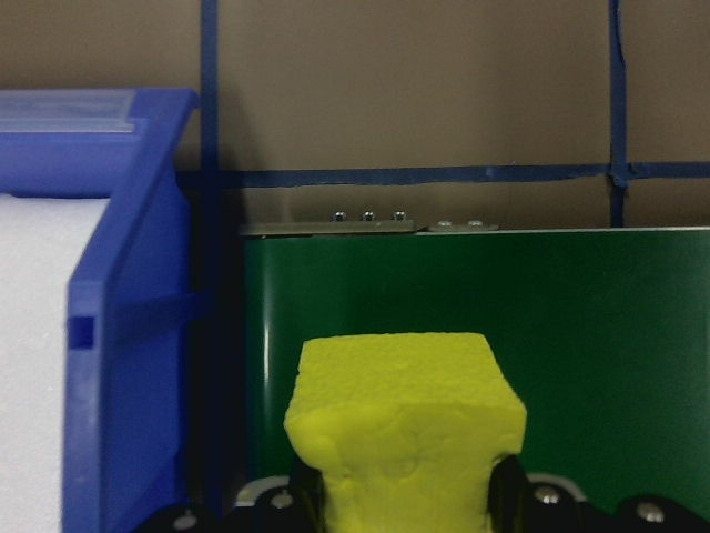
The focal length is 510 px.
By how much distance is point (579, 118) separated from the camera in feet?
0.901

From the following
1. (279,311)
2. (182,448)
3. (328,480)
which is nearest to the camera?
(328,480)

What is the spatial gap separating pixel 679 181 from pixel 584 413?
14.3cm

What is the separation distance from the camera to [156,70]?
0.273 m

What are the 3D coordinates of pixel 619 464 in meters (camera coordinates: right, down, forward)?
(0.113, 0.086, 0.222)

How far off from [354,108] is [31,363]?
0.665 feet

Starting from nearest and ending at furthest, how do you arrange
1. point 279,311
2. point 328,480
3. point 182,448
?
1. point 328,480
2. point 279,311
3. point 182,448

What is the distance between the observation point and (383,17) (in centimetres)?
27.7

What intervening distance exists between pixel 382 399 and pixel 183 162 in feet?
0.660

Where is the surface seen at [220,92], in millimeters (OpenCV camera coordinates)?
(-74, -93, 273)

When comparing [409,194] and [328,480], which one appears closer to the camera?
[328,480]

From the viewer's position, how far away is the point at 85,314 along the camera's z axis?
0.577ft

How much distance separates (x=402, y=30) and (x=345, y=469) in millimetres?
235

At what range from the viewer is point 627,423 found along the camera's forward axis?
222 mm

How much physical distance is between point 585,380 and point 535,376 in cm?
2.2

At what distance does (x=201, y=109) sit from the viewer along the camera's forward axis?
27.6 centimetres

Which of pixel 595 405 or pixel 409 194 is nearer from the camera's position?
pixel 595 405

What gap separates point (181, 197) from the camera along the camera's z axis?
26.6 cm

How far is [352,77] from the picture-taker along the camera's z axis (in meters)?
0.273

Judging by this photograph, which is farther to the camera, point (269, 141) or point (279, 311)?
point (269, 141)

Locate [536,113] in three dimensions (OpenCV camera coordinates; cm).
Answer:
(9.5, -8.2, 27.4)

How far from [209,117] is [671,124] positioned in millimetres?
249

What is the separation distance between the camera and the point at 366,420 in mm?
122
